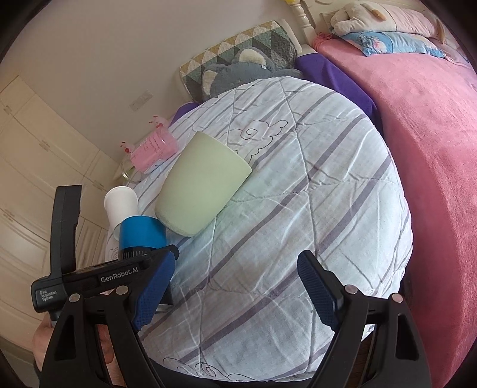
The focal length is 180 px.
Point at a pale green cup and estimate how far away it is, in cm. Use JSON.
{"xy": [207, 173], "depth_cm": 17.6}
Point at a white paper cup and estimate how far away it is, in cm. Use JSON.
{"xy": [121, 198], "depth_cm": 29.1}
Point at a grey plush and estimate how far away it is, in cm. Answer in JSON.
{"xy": [249, 66], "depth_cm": 70.1}
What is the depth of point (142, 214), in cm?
31.7
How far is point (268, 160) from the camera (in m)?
0.216
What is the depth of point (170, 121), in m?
1.311
